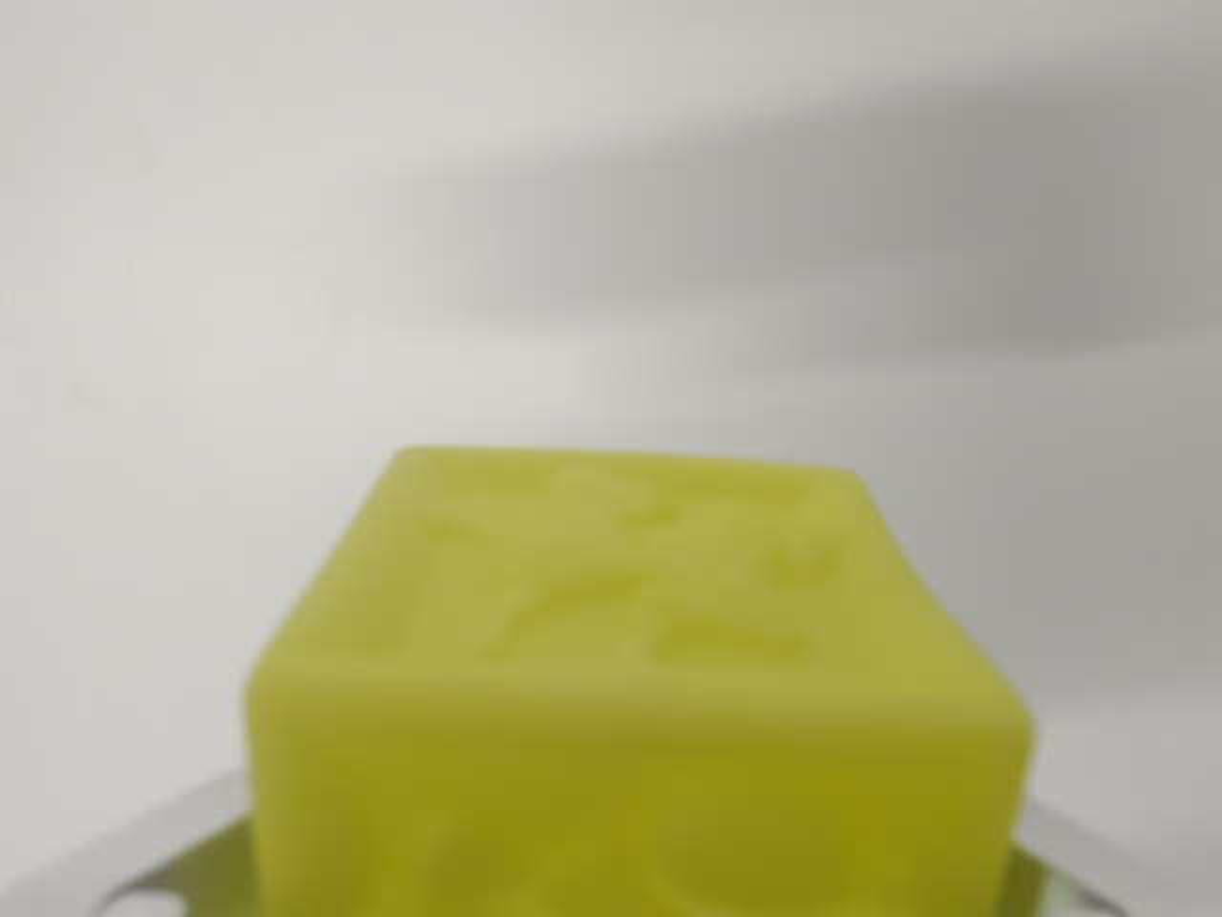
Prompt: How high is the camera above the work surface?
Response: ~28.9 cm.

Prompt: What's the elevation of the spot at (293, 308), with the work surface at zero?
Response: ~0.0 cm.

